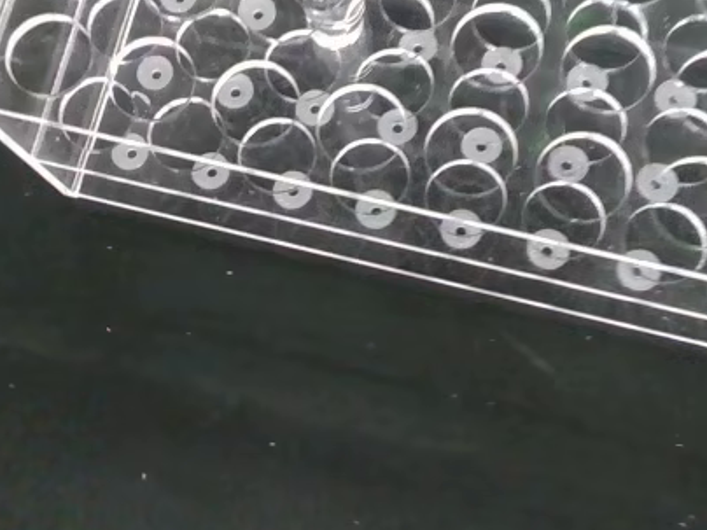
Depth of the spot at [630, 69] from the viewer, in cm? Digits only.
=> 29.3
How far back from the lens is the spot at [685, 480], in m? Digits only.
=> 0.274
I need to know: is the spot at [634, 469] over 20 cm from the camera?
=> yes
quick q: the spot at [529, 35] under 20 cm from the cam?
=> no
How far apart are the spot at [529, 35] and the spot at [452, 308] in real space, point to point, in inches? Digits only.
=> 3.1
